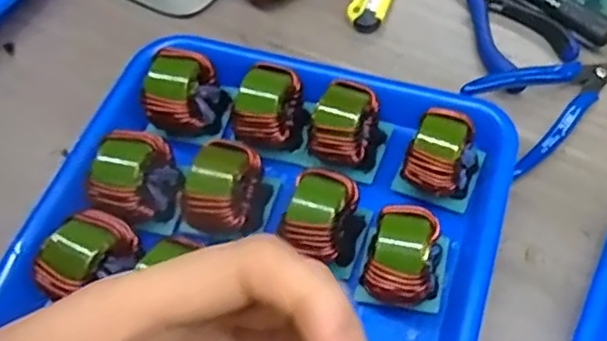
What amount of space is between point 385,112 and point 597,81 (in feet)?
0.499

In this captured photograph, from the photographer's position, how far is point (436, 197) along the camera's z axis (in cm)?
37.4

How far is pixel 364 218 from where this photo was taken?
0.379 meters

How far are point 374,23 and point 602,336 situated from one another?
0.864 ft

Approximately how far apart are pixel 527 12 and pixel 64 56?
332 millimetres

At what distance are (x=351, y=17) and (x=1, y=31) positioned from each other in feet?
0.793

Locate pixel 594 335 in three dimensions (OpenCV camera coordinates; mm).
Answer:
(155, 89, 319)

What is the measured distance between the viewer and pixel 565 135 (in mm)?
388

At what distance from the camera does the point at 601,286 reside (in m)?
0.320

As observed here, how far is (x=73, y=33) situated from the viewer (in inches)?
20.09

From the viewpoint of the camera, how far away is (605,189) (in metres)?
0.377

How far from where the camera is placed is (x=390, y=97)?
39.9 centimetres

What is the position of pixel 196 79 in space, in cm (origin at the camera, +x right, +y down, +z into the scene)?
(-5.9, -5.5, 40.5)

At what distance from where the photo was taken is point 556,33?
430mm

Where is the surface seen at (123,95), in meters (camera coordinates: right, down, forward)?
(-0.103, -0.046, 0.418)

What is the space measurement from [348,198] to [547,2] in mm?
219

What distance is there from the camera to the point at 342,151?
37.3 centimetres
